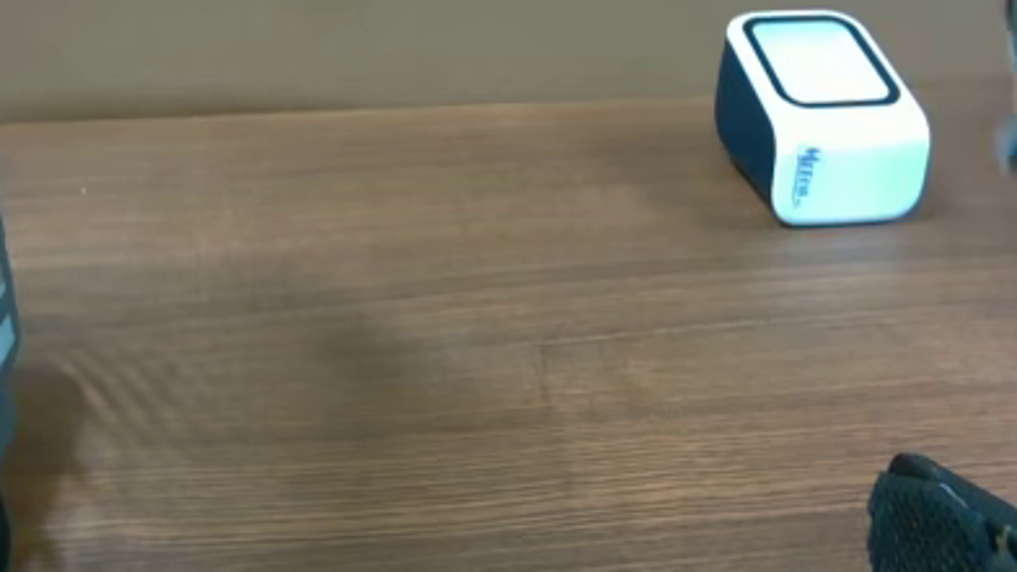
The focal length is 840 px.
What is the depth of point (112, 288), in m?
0.43
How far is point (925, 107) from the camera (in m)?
0.62
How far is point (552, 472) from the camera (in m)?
0.32
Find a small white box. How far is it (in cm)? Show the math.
Pixel: (821, 125)
Edges: (715, 117), (925, 117)
Size in the image = 925 - 715 = 210 px
True size ~ 12.0 cm
Depth = focal length * true size / size in the image = 840 * 12.0 / 210 = 48.0 cm
